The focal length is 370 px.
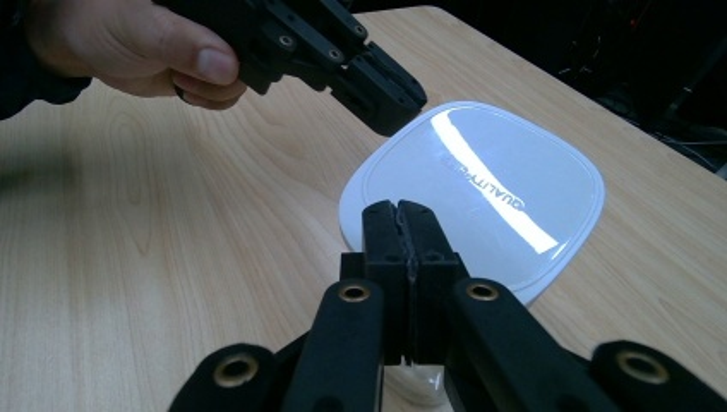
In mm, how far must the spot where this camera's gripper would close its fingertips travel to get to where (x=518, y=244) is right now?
44

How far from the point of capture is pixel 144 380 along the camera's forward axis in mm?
190

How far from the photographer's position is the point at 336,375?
53mm

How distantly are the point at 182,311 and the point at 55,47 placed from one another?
15.4 centimetres

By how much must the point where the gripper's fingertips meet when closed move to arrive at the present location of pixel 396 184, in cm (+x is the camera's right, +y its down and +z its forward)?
(0.5, -1.7, 3.5)

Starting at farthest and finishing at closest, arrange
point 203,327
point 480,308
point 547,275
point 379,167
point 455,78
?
1. point 455,78
2. point 203,327
3. point 379,167
4. point 547,275
5. point 480,308

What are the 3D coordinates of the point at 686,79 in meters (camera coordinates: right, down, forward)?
(1.357, -0.531, 1.544)

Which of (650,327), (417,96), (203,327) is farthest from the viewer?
(650,327)

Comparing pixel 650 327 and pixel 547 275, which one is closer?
pixel 547 275

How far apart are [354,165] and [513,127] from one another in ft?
0.561

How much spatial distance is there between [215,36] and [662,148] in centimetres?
42.0

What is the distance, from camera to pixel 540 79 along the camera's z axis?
448 millimetres

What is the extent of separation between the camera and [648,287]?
253mm

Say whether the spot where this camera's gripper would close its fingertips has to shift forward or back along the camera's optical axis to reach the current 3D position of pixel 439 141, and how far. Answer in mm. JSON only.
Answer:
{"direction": "forward", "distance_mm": 48}

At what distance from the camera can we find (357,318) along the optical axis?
2.52 inches

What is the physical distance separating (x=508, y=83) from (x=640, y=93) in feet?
5.684

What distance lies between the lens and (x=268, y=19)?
0.514 ft

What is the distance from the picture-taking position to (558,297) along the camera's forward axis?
0.242 meters

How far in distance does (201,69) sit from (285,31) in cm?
4.2

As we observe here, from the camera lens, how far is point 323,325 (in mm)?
63

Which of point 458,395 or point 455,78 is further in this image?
point 455,78

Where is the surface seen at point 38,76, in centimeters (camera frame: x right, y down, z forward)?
(-17.7, -7.1, 20.2)

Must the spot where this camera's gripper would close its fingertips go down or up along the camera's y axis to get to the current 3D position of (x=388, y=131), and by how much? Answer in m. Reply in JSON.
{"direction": "up", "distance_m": 0.046}

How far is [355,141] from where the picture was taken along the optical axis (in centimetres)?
33.7

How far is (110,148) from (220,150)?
0.089 m

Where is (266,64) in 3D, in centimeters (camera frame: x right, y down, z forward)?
(-4.3, -6.4, 16.6)

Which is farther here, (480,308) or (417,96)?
(417,96)
